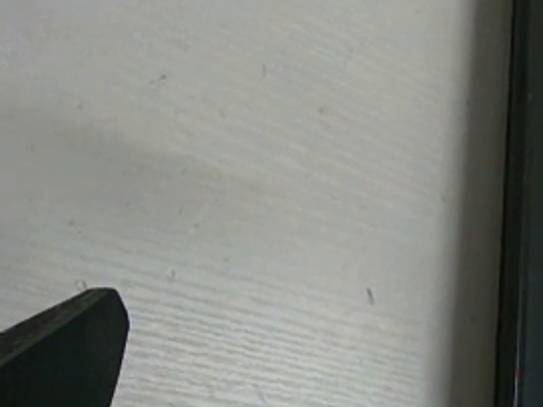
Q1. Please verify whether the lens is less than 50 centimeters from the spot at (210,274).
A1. yes

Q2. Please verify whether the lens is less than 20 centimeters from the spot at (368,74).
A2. no

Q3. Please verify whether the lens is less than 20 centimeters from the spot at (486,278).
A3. no

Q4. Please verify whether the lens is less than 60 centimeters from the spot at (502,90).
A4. yes

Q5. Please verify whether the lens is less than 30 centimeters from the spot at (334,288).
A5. yes

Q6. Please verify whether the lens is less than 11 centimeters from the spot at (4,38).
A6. no

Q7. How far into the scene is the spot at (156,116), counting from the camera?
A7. 23.7 centimeters

